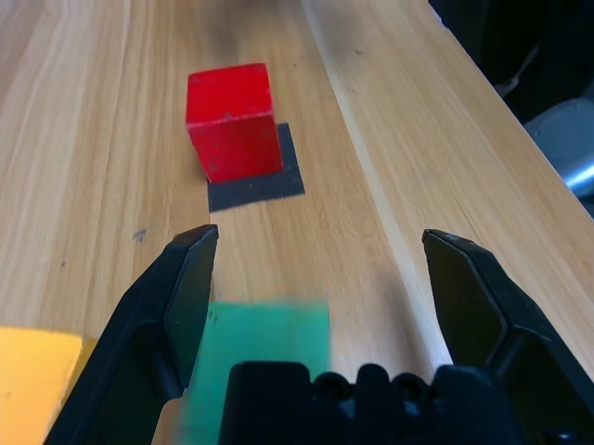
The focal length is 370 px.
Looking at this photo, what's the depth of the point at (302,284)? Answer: 16.5 cm
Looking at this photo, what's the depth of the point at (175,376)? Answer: 8.4 cm
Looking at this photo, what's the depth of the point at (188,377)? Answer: 9.1 cm
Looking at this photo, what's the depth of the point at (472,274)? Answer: 9.2 cm
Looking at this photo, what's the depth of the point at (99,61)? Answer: 27.9 cm
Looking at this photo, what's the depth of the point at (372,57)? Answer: 24.9 cm
